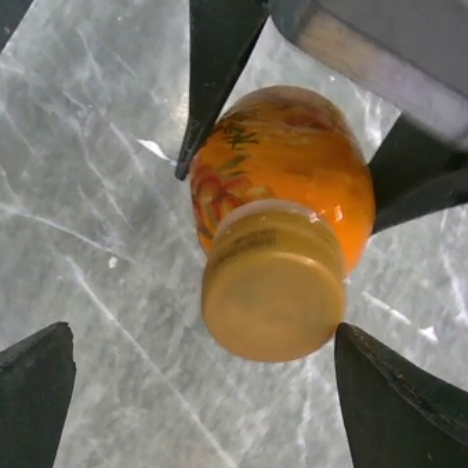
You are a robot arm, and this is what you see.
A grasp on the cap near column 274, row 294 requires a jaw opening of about 3.6 centimetres.
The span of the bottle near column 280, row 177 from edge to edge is 5.9 centimetres.
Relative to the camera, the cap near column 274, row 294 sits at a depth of 14.1 centimetres.
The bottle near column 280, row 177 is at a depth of 16.5 centimetres.
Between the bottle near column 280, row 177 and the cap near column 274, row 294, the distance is 4.2 centimetres.
